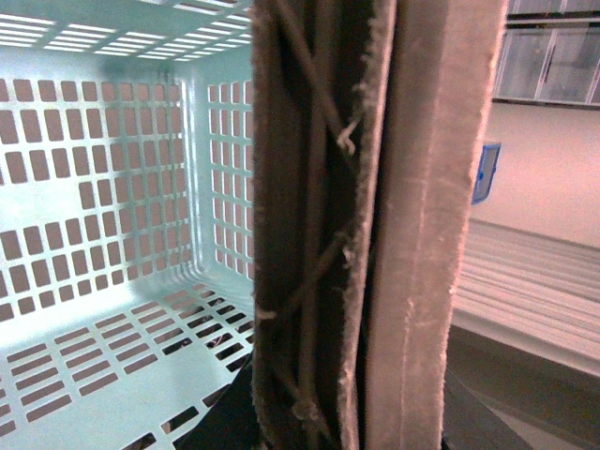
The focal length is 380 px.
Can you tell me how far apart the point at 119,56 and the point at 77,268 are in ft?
0.555

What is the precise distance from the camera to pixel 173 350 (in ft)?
0.963

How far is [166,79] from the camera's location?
308 mm

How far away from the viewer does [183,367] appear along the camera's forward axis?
0.913 feet

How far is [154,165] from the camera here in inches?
12.77

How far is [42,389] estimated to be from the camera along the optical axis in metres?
0.254

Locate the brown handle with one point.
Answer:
(375,226)

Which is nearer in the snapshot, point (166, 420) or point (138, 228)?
point (166, 420)

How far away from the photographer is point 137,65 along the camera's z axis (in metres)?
0.287

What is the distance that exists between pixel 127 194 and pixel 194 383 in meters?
0.164

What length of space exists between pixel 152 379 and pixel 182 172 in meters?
0.177

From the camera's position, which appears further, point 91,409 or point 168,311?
point 168,311

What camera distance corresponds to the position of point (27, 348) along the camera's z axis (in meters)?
0.284

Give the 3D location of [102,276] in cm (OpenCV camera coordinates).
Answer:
(-16.8, 3.9, 31.9)

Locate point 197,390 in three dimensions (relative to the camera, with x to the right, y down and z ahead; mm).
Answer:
(-72, 113, 262)

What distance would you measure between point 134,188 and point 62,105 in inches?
3.21

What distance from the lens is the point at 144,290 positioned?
34.5cm
